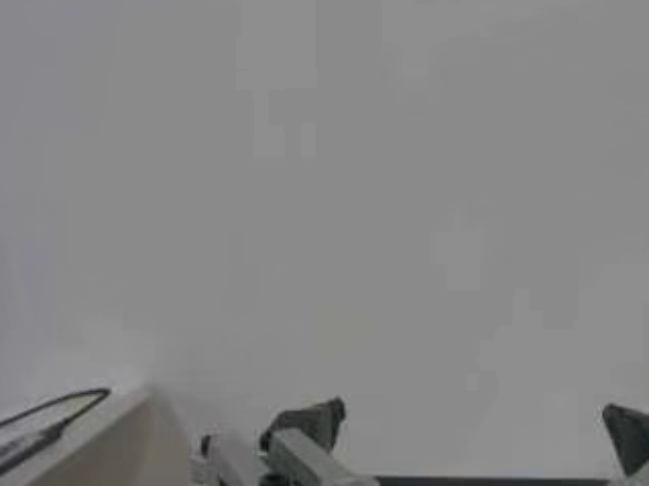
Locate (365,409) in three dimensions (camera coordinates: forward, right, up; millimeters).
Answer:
(684, 43, -170)

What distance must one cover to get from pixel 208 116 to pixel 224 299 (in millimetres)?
181

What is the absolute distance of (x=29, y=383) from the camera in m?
0.757

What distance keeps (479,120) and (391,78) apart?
93 millimetres

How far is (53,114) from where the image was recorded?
28.23 inches

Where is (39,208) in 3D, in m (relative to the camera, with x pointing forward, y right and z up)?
(0.732, -0.279, 0.034)

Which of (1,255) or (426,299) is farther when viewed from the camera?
(1,255)

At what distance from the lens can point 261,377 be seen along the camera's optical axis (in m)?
0.704

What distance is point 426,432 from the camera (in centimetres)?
67.3

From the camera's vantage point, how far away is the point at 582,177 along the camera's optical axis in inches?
23.91

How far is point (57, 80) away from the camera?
0.712 metres

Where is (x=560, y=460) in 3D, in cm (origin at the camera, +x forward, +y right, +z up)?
(64.5, 23.8, -22.1)

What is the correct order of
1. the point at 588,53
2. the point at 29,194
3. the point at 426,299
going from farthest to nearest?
1. the point at 29,194
2. the point at 426,299
3. the point at 588,53

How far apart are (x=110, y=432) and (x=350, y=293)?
0.970 ft

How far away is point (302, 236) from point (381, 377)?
0.529 feet

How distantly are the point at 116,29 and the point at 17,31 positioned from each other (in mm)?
100

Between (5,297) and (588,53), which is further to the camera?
(5,297)

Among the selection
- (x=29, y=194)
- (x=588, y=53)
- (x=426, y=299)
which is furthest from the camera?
(x=29, y=194)

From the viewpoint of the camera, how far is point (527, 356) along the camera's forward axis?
64.0 cm

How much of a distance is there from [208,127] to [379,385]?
0.305 meters

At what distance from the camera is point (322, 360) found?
68.8 centimetres

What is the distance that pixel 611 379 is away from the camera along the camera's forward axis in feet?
2.045
